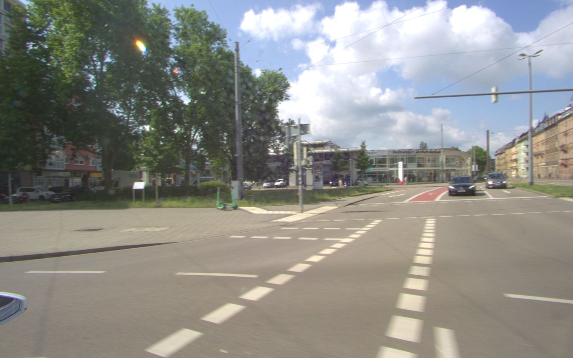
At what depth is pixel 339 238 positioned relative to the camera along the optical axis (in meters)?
8.09

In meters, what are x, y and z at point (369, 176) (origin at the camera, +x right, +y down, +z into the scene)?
(20.60, -1.90, 73.46)

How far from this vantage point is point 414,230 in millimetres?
8945

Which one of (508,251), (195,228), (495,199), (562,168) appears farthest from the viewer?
(562,168)

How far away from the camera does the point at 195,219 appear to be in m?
12.8

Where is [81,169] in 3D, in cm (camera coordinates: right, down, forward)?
(-3195, -224, 4554)

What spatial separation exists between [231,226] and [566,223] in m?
11.1

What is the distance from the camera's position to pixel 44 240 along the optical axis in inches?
327

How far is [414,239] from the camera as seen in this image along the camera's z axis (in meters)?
7.66

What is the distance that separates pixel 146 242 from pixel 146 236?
3.76 feet

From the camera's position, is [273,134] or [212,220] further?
[273,134]

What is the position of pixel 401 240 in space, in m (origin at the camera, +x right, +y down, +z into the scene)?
(2.96, 1.38, 7.60)

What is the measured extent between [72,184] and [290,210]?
139 ft

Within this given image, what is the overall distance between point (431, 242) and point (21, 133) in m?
24.2

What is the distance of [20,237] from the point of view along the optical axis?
8.93 m

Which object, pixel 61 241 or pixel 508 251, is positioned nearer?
pixel 508 251

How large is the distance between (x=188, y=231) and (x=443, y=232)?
802 cm

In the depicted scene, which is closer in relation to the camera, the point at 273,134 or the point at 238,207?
the point at 238,207

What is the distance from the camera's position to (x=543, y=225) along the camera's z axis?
9185 millimetres

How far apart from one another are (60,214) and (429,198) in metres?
23.6

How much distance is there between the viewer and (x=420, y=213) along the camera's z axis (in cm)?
1353

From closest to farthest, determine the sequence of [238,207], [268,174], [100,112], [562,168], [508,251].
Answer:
[508,251] < [238,207] < [100,112] < [268,174] < [562,168]

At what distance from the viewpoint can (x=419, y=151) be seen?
6345 centimetres
